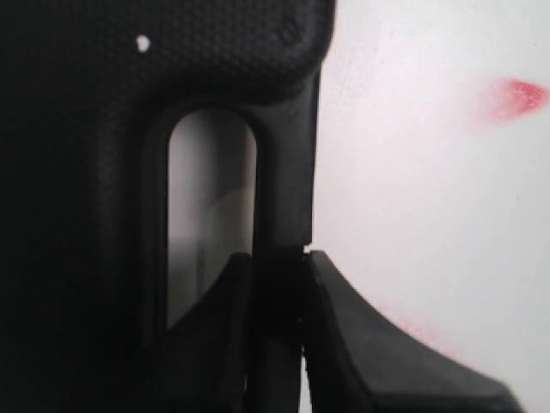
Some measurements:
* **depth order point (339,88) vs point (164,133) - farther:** Point (339,88)
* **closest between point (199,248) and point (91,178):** Point (91,178)
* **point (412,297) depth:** 15.8 centimetres
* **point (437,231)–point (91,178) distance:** 11.8 centimetres
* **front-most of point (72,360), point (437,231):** Point (72,360)
